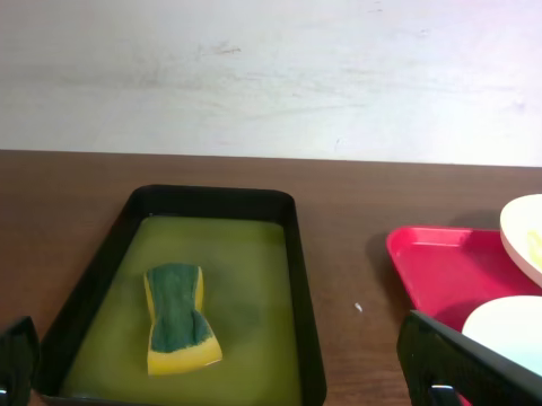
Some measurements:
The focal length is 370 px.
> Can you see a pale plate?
yes
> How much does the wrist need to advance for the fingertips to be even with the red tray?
235 millimetres
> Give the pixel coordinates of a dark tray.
(302, 305)
